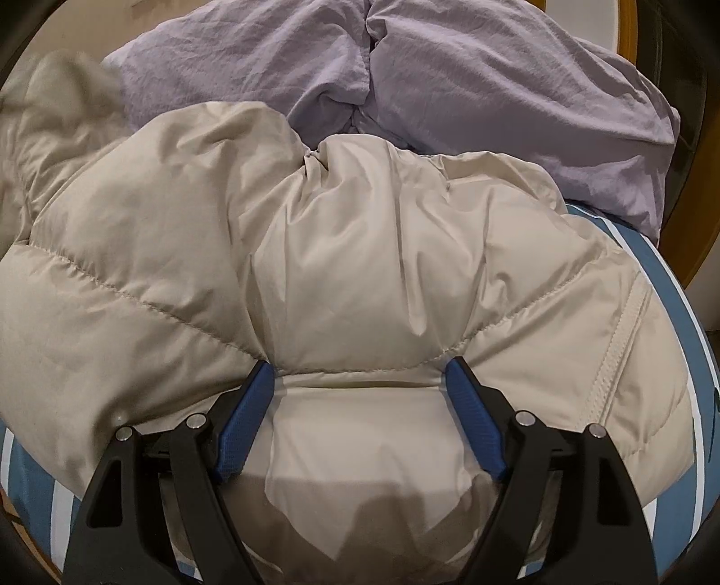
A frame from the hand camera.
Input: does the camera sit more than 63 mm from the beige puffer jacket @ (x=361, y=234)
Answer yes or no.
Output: Yes.
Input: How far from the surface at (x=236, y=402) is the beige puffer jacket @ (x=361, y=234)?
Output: roughly 77 mm
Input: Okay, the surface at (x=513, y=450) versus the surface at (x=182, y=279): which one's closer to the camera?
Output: The surface at (x=513, y=450), I think.
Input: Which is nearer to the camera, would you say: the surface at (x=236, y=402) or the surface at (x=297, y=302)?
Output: Going with the surface at (x=236, y=402).
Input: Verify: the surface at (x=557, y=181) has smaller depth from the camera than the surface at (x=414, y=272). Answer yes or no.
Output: No.
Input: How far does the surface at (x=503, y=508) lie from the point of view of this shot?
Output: Roughly 41 mm.
